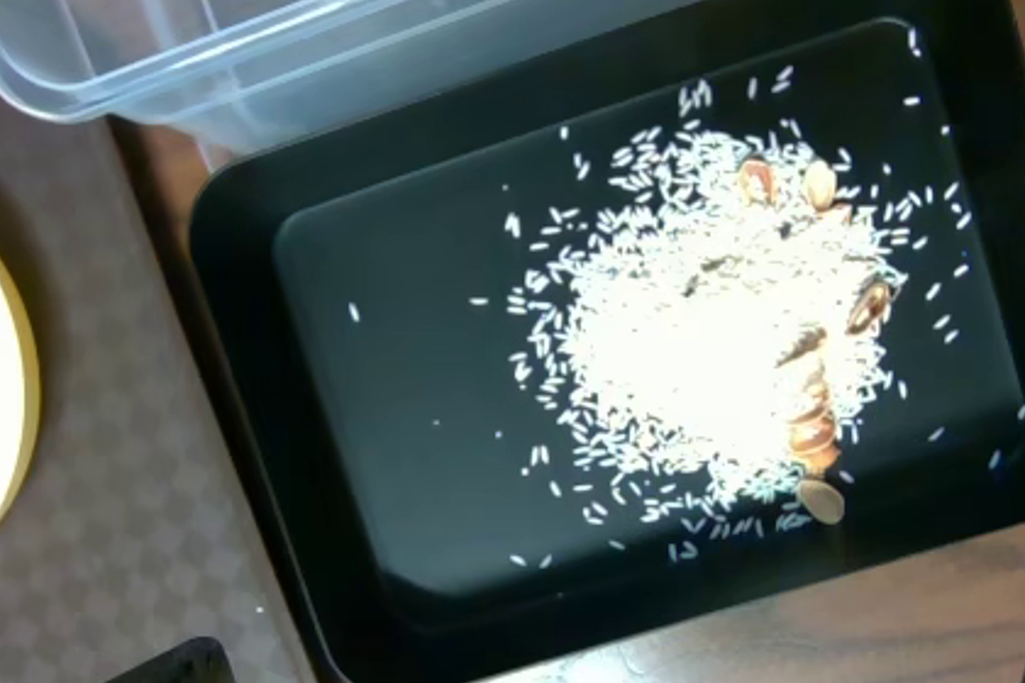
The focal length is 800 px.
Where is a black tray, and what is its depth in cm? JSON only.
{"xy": [347, 223], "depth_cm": 29.4}
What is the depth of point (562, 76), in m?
0.27
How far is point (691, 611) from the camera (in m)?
0.28
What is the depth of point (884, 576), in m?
0.30
